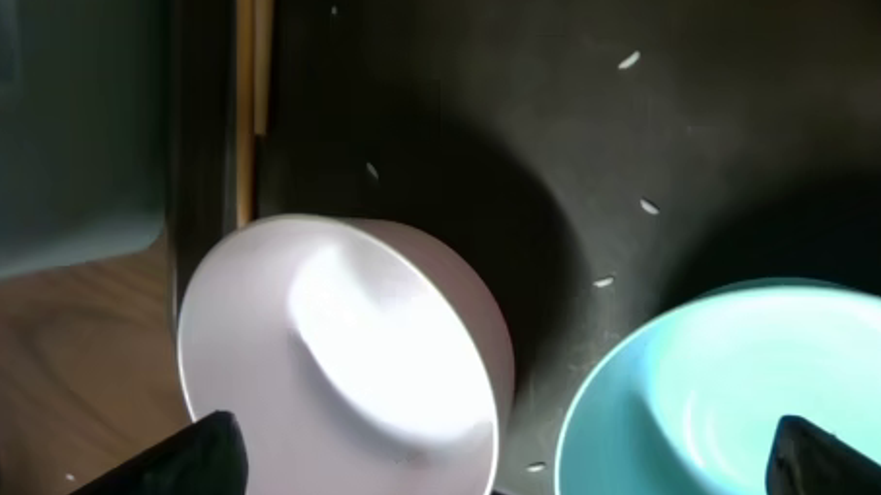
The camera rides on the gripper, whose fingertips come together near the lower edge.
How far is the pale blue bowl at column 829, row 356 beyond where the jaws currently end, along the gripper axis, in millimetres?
Around 80 mm forward.
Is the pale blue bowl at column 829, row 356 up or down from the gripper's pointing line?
Go down.
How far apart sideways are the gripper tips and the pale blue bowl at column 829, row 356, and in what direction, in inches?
Just about 3.7 in to the right.
